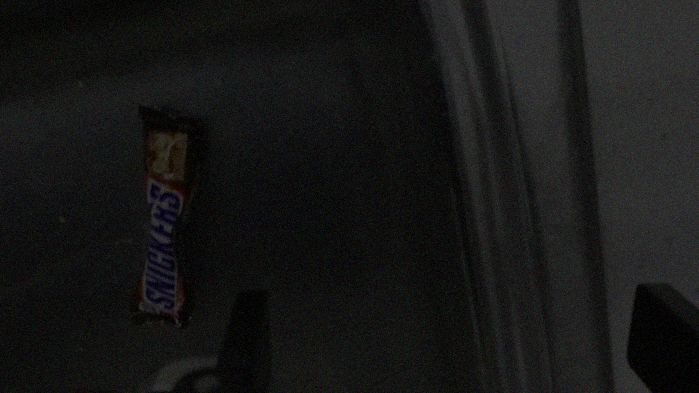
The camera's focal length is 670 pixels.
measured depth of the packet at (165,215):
14.3 inches
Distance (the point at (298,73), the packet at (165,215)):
4.2 inches
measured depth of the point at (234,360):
4.8 inches
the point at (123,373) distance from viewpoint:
16.8 inches
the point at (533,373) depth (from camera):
11.3 inches
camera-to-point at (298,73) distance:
14.7 inches
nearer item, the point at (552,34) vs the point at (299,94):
The point at (552,34)
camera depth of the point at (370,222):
15.7 inches
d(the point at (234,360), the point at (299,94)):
10.6 inches
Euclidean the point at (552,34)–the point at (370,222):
7.1 inches
